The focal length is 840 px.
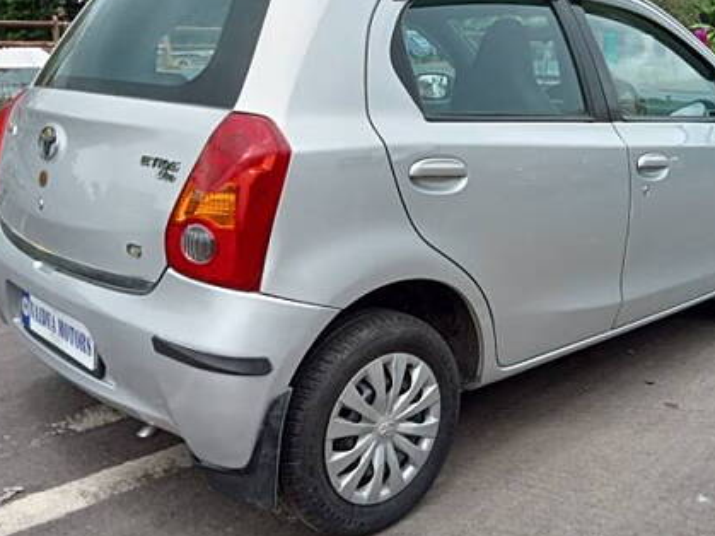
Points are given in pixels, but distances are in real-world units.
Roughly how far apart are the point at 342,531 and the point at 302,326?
2.27 ft

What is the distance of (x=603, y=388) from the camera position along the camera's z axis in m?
3.70

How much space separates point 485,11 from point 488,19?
0.11 feet

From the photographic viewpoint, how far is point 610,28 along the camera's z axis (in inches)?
131

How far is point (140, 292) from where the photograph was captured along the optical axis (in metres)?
2.42

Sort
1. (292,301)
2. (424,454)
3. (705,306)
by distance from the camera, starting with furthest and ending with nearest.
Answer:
(705,306), (424,454), (292,301)

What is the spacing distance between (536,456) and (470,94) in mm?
1349

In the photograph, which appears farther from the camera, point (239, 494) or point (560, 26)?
point (560, 26)

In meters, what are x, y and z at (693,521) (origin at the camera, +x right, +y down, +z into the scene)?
(1.09, 0.82, 2.69)

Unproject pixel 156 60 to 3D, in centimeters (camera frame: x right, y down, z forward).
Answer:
(-64, -66, 271)

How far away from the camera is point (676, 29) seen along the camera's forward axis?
3.66 meters

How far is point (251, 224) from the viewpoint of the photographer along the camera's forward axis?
7.28 feet

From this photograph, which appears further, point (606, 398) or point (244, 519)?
point (606, 398)

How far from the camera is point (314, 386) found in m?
2.38

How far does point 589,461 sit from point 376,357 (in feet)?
3.54

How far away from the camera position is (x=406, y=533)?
2.66m

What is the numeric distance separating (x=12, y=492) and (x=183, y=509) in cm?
58

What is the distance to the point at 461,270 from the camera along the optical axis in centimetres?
267

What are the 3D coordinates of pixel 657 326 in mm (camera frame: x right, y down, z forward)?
(1617, 318, 4464)

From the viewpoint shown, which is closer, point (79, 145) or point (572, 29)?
point (79, 145)

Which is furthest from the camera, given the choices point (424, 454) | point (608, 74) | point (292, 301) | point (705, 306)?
point (705, 306)

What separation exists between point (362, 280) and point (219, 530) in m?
0.95

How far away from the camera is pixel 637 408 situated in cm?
349
